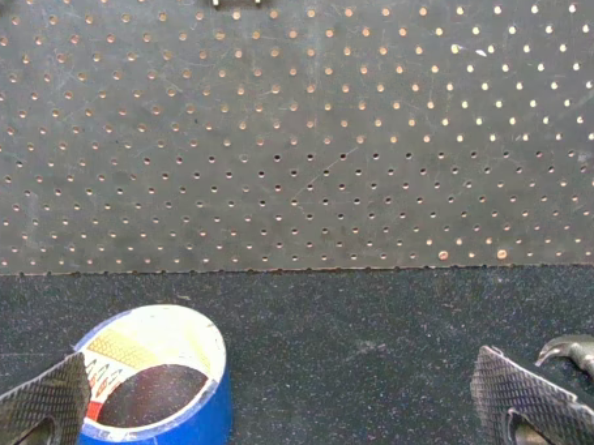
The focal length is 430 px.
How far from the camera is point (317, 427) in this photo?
0.25 meters

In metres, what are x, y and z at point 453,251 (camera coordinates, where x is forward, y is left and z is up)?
(0.378, -0.136, -0.025)

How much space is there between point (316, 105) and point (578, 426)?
282mm

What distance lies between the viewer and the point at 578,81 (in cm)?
32.1

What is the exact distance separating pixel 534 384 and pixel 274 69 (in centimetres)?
27.7

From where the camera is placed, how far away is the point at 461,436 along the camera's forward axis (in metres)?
0.25

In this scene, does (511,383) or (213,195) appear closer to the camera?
(511,383)

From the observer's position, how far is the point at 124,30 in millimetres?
298

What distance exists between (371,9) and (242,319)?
9.58 inches

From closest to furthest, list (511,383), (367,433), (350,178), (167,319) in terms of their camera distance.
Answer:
(511,383) → (367,433) → (167,319) → (350,178)

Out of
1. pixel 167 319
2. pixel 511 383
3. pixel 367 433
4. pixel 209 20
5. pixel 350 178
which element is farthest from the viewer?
pixel 350 178

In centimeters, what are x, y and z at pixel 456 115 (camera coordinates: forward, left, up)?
(32.8, -12.0, 8.1)

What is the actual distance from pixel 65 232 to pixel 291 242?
0.649 feet

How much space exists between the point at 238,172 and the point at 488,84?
0.20 metres

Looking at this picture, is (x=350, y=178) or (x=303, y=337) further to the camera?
(x=350, y=178)

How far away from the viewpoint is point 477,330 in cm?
32.1

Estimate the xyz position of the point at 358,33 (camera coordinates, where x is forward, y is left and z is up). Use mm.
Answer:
(301, -43, 133)

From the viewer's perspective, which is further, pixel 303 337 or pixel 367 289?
pixel 367 289

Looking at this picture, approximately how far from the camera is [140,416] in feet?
0.84

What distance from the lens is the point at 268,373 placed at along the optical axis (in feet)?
0.94

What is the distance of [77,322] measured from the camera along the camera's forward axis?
327mm

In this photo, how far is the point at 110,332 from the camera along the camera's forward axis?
26.3 centimetres

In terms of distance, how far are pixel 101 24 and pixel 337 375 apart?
11.55 inches
